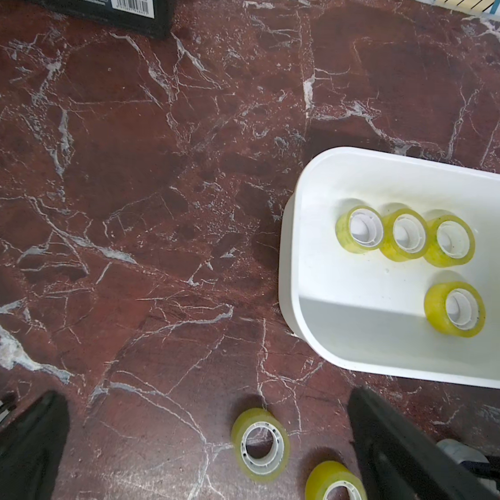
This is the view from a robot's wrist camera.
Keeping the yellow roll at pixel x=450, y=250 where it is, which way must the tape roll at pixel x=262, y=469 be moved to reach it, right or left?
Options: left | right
right

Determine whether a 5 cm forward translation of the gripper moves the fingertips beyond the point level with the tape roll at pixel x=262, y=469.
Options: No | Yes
No

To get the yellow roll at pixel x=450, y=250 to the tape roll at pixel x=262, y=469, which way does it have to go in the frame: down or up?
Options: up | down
down

